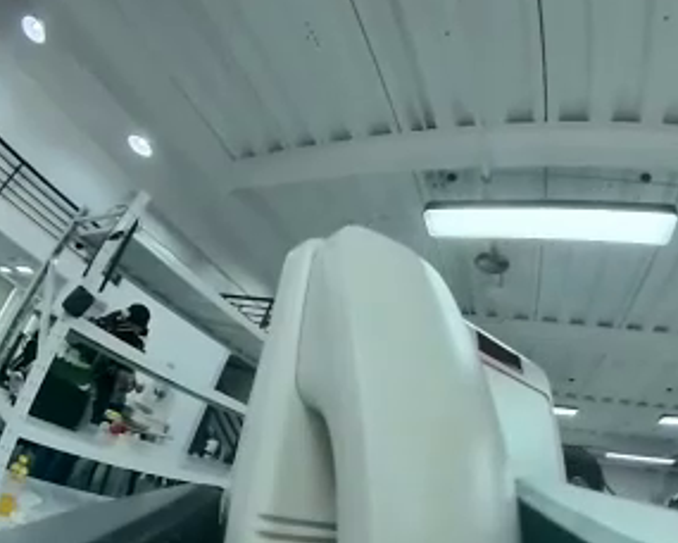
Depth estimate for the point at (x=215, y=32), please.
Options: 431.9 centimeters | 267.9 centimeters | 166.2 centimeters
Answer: 166.2 centimeters
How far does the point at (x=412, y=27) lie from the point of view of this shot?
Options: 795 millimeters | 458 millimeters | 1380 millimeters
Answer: 1380 millimeters
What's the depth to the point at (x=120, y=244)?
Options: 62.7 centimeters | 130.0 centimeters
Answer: 130.0 centimeters
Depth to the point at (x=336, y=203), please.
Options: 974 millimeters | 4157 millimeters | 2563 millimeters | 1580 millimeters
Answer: 2563 millimeters
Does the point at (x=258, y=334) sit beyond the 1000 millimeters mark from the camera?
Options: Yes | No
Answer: Yes
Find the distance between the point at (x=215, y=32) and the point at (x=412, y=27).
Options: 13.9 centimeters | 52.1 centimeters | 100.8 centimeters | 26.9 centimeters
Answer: 100.8 centimeters
